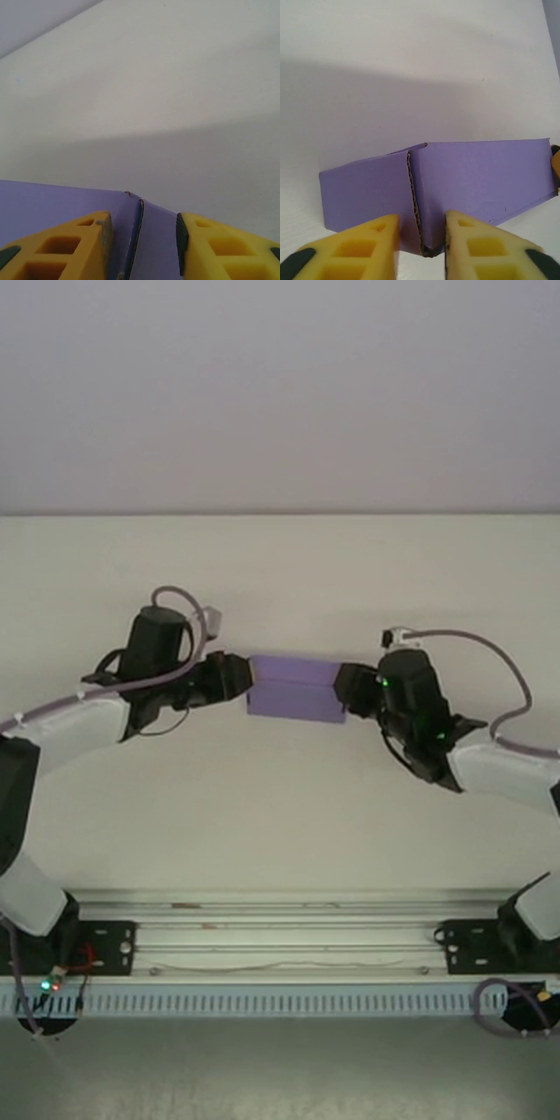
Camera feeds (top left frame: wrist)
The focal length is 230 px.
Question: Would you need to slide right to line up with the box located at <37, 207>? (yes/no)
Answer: No.

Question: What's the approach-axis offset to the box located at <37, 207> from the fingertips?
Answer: 3.5 cm.

